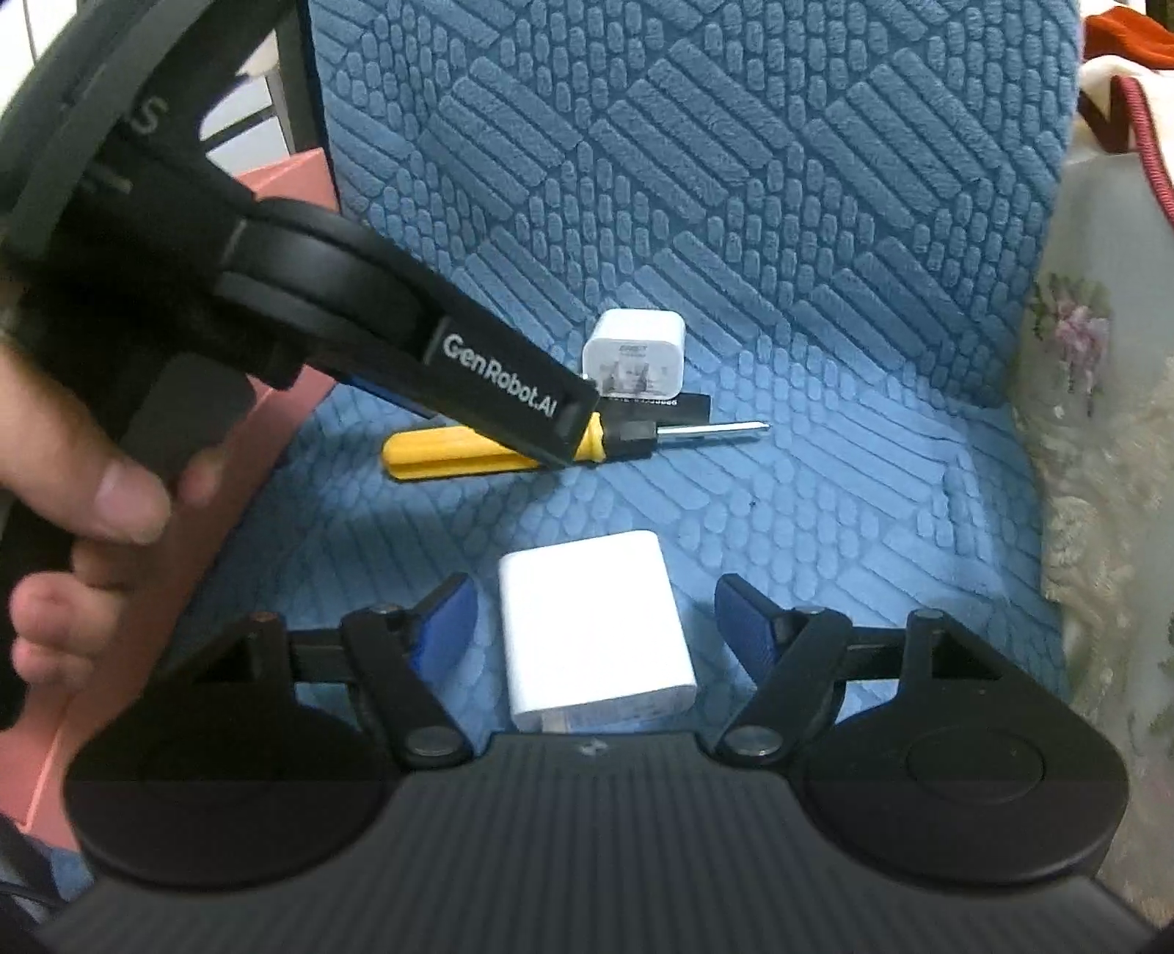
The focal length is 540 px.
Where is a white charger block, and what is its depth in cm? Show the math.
Position in the image: (596, 650)
Opposite edges: (505, 649), (679, 619)
Size in pixels = sqrt((679 - 505)^2 + (649 - 619)^2) = 177 px
True size: about 4.9 cm
Depth = focal length * true size / size in pixels = 540 * 4.9 / 177 = 14.9 cm
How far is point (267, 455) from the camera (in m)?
0.227
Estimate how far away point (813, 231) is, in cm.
20.8
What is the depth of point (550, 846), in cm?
4.1
